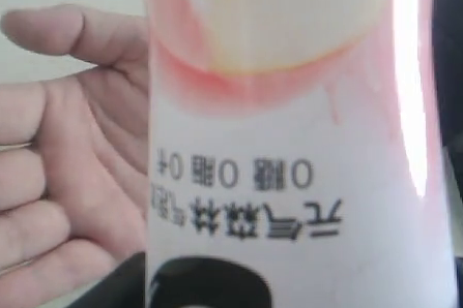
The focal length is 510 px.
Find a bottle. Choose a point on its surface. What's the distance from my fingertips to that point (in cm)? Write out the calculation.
Where the fingertips would meet: pixel (310, 291), depth ≈ 12.0 cm
Bottle: pixel (301, 293), depth ≈ 7.7 cm
Forward = object depth - fingertip depth = 7.7 - 12.0 = -4.3 cm
Right of the fingertips ≈ -0.2 cm
Down from the fingertips ≈ -1.1 cm
Total distance = sqrt(forward^2 + right^2 + down^2) = sqrt((-4.3)^2 + (-0.2)^2 + (-1.1)^2) = 4.4 cm
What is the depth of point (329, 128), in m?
0.075
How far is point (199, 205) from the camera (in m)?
0.079
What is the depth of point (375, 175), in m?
0.078
